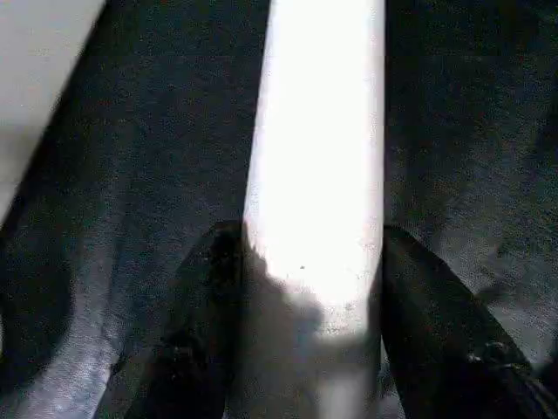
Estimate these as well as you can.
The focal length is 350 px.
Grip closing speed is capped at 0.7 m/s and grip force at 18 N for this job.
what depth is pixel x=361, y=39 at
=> Roughly 95 mm.
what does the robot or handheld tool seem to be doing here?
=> It seems to be gripping or about to grip a long white bar, possibly a furniture leg.
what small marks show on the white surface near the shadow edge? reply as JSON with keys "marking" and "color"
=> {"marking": "small specks", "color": "dark"}
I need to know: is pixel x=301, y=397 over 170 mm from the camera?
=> No.
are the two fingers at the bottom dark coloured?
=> Yes, both look black.
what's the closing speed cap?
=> The closing speed is capped at 0.7 m/s.
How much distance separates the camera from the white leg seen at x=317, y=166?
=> Roughly 86 mm.
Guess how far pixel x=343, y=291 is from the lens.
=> Roughly 80 mm.
